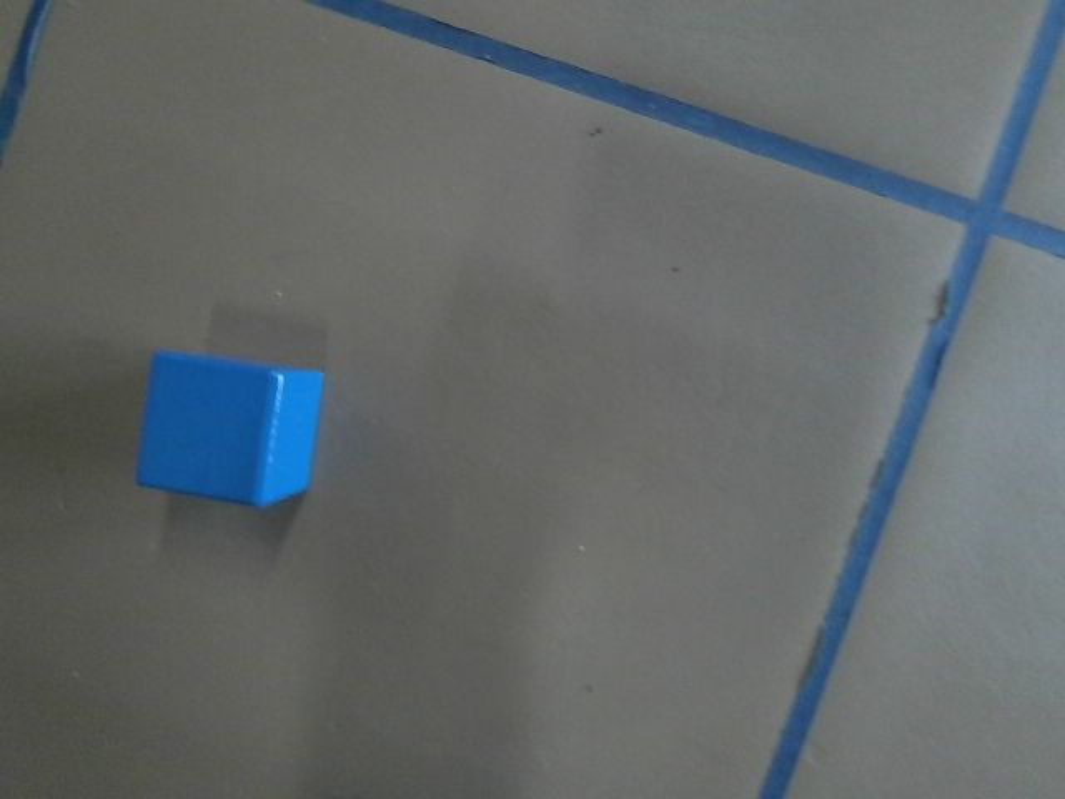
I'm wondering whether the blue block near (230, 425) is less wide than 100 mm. yes
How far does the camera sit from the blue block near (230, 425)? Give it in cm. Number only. 27.6
